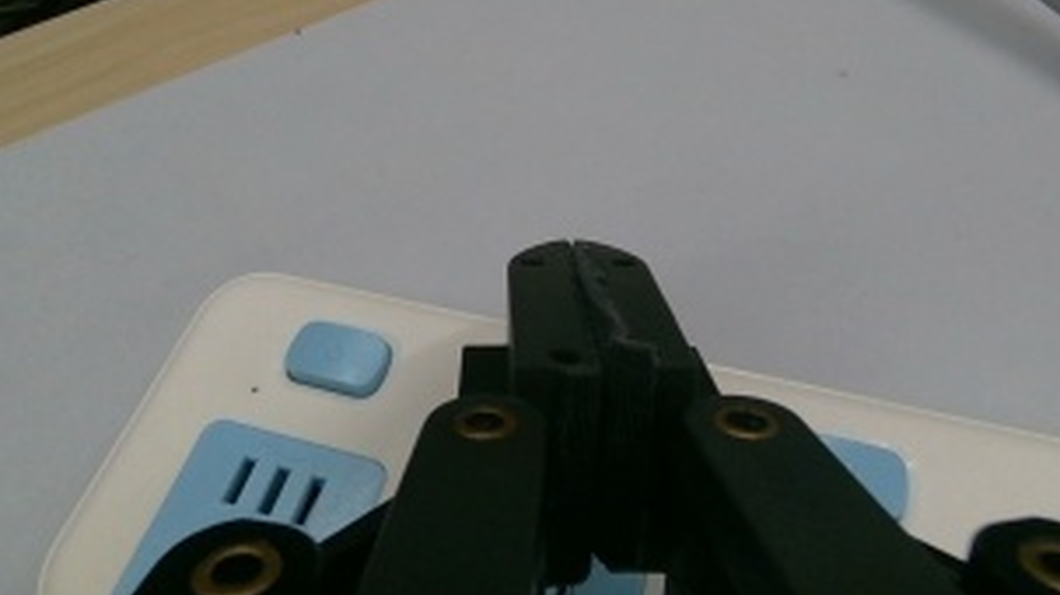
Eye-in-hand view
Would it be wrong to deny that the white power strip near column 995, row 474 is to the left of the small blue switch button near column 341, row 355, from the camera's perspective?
No

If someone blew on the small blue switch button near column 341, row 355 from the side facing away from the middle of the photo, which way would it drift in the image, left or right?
Right

